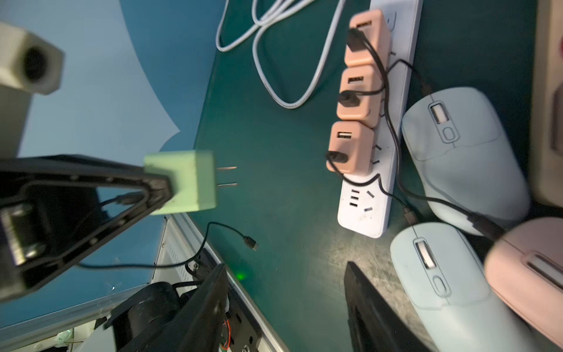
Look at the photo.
Between the pale blue wireless mouse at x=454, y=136 and the mint-green plastic charger block at x=188, y=166, the one farther from the gripper's fingertips is the pale blue wireless mouse.
toward the white plastic power strip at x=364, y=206, the camera-relative depth direction for the mint-green plastic charger block at x=188, y=166: farther
For the white plastic power strip to get to the mint-green plastic charger block at x=188, y=166, it must be dragged across the image to the left.
